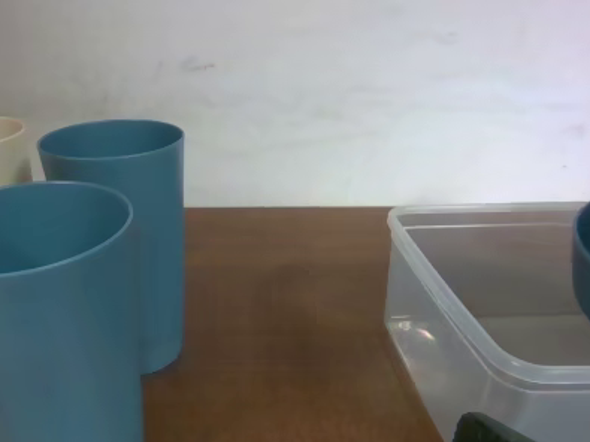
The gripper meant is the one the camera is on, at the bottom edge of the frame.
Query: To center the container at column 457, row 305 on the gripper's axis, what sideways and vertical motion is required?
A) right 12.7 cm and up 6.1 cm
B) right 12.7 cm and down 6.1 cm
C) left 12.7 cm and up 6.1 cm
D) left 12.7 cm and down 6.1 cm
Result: B
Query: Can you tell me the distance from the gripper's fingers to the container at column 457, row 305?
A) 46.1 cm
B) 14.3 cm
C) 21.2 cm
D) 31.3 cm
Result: C
